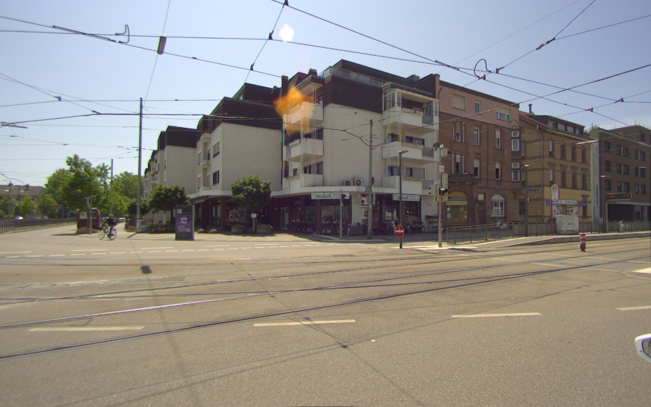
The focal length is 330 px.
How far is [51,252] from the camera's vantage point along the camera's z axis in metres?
13.0

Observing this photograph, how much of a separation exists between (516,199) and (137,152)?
4912cm

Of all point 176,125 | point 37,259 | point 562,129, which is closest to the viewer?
point 37,259

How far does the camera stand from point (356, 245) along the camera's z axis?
1722cm

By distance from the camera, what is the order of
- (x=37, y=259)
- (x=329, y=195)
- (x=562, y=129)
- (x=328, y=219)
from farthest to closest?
(x=562, y=129) > (x=328, y=219) > (x=329, y=195) > (x=37, y=259)

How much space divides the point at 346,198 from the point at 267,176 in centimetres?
1054

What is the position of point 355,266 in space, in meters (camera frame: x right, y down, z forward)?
(0.82, 1.70, 9.73)

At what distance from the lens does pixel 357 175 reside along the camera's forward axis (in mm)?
27235

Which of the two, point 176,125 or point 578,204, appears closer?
point 176,125

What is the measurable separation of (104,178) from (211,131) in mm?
24091

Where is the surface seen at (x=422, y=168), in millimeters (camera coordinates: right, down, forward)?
(9013, -3441, 31801)

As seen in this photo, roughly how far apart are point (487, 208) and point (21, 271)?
125 ft

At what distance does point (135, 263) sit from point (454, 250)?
480 inches

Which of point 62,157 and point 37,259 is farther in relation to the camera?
point 62,157

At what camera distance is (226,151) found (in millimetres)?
32085

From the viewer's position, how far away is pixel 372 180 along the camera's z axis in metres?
28.5

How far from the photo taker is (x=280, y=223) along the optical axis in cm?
3464

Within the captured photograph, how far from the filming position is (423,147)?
29449mm

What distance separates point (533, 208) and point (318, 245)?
3857cm

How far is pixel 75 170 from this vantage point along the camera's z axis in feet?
106

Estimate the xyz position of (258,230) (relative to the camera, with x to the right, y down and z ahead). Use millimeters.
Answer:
(-5702, 1955, 27463)

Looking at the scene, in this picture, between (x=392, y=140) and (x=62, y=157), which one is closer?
(x=392, y=140)

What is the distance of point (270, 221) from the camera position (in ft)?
112
